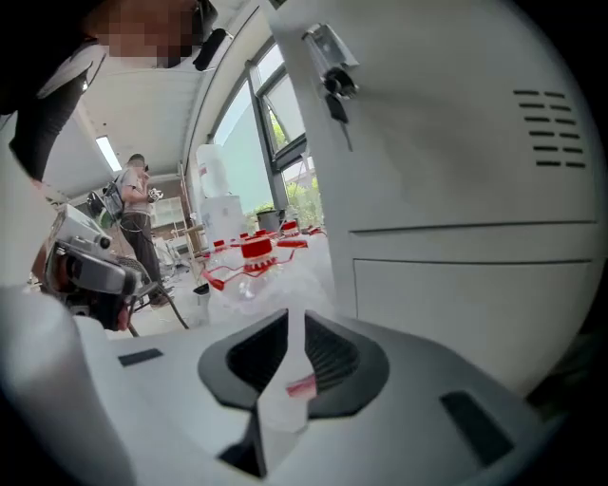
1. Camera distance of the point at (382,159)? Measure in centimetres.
About 9.8cm.
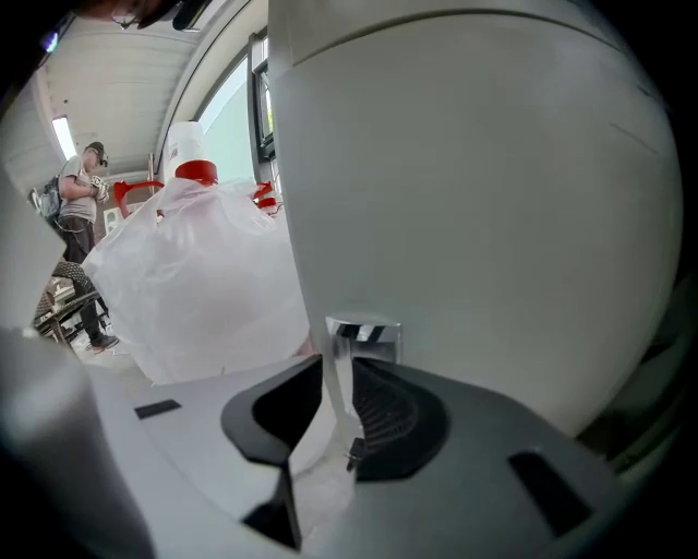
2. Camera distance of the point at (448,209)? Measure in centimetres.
About 7.2cm.
